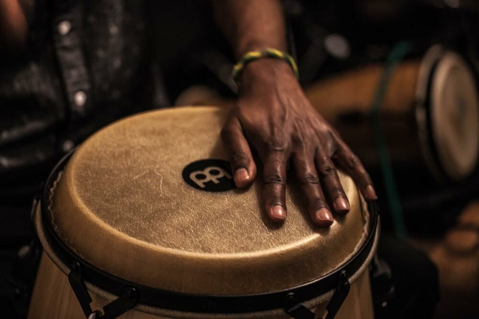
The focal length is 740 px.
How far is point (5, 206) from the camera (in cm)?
88.0
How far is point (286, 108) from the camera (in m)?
0.814
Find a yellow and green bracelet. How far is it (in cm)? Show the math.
Position in the image: (262, 55)
Endpoints: (234, 64), (292, 57)
Size in the image = √((292 − 234)² + (64 − 57)²) = 58 px
True size ≈ 7.0 cm
Distance from the camera = focal length × true size ÷ size in the image = 740 × 7.0 ÷ 58 = 89.3 cm
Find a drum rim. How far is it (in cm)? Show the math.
Position in the image: (195, 298)
Endpoints: (51, 250), (358, 269)
Size in the image = √((358 − 51)² + (269 − 250)²) = 308 px
True size ≈ 26.2 cm
Distance from the camera = focal length × true size ÷ size in the image = 740 × 26.2 ÷ 308 = 62.9 cm
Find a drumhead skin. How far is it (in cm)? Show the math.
Position in the image: (186, 216)
Endpoints: (59, 176), (351, 255)
Size in the image = √((351 − 59)² + (255 − 176)²) = 302 px
True size ≈ 27.3 cm
Distance from the camera = focal length × true size ÷ size in the image = 740 × 27.3 ÷ 302 = 66.9 cm
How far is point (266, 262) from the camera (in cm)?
63.5
